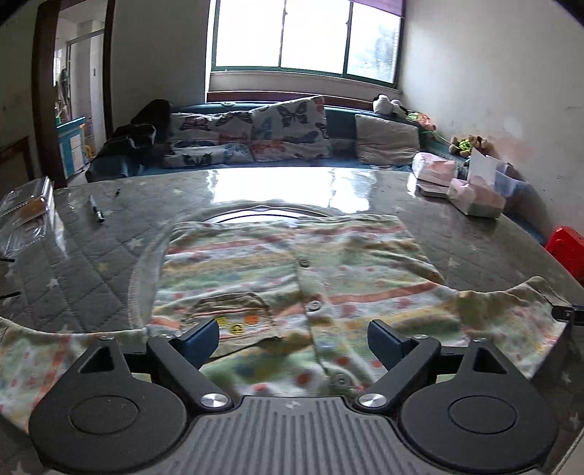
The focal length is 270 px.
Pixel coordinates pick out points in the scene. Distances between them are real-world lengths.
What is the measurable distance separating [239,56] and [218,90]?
17.92 inches

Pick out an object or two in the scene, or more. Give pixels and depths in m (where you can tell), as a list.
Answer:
- clear plastic box (29, 205)
- quilted grey table cover (91, 267): 0.272 m
- cushioned bench (256, 132): 1.757 m
- pen (97, 211): 0.373 m

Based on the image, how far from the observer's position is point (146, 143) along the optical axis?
1.249m

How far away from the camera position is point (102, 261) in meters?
0.282

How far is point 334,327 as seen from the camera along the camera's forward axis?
0.233m

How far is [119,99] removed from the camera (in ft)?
5.081

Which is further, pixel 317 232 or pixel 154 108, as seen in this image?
pixel 154 108

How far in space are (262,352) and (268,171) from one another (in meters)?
0.460

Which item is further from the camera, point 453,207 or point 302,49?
point 302,49

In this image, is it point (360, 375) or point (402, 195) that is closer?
point (360, 375)

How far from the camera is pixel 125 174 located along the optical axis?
1.149 meters

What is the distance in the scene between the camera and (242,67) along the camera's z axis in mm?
2240

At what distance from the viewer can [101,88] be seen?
2.822 m

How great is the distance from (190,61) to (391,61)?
224.8cm

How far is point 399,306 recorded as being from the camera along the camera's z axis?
0.861 ft

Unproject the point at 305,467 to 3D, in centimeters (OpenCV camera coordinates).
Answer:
(0.2, 4.3, 4.4)

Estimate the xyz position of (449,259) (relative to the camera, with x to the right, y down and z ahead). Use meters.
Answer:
(0.228, 0.002, 0.352)

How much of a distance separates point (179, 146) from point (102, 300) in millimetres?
1715
